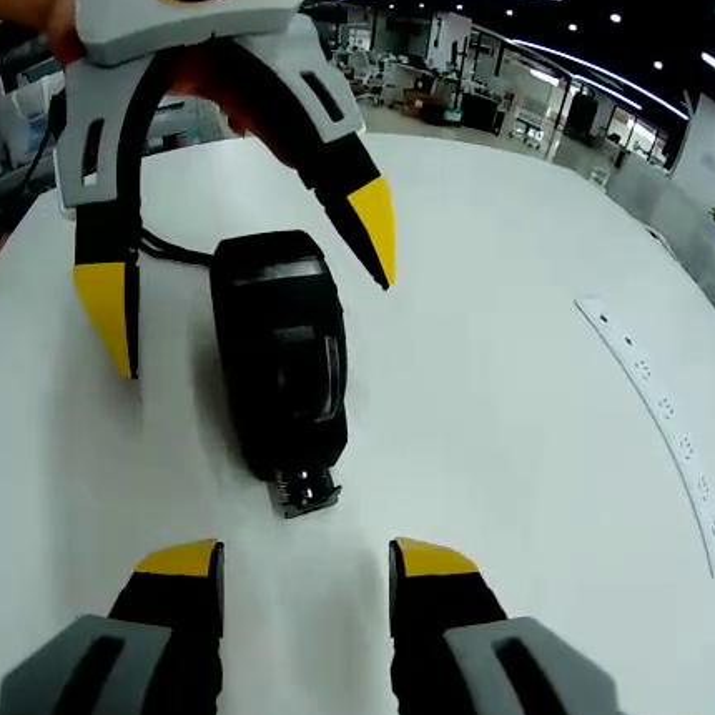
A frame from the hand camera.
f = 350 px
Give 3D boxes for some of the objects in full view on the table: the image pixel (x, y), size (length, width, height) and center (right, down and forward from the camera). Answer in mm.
black electric hair clipper: [278, 311]; [84, 40, 84]; [-29, 11, 134] mm

